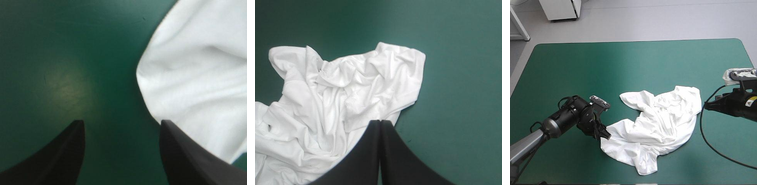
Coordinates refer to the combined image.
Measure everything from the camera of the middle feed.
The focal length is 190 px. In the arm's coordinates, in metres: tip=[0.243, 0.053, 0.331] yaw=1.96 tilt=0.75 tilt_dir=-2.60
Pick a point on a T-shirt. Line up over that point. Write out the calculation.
T-shirt: pixel (343, 96)
Where the gripper would land: (395, 151)
Error right in the picture ≈ -0.109 m
Error up in the picture ≈ 0.108 m
Picture right, in the arm's axes = (cos(yaw), sin(yaw)) = (cos(1.96), sin(1.96)) = (-0.379, 0.925)
Picture up, in the arm's axes = (-sin(yaw), cos(yaw)) = (-0.925, -0.379)
Move = error right × picture right + error up × picture up = -0.109 × (-0.379, 0.925) + 0.108 × (-0.925, -0.379) = (-0.059, -0.142) m
New position = tip + move = (0.243, 0.053) + (-0.059, -0.142) = (0.184, -0.089) m
Length of the move = √((-0.059)² + (-0.142)²) = 0.154 m
Already lined up (within 0.02 m)? 0.154 ≥ 0.02, so no
